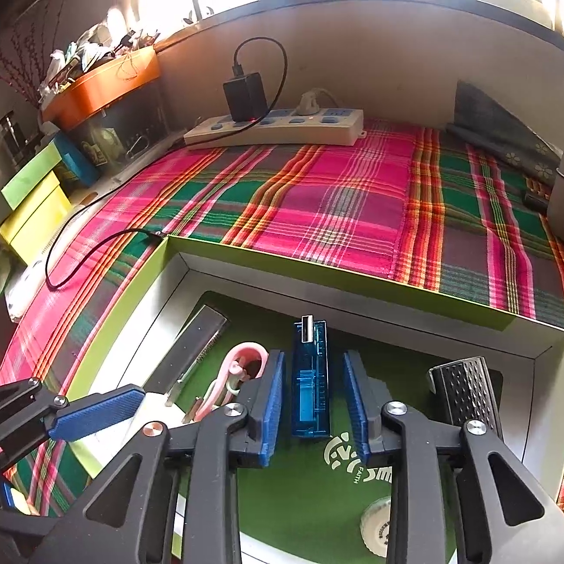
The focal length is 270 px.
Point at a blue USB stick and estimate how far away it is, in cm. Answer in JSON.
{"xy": [309, 371], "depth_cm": 10.8}
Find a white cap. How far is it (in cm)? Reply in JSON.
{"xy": [376, 516], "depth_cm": 8.2}
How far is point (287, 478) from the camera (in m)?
0.100
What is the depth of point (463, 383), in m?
0.093
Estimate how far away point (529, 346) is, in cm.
10.3
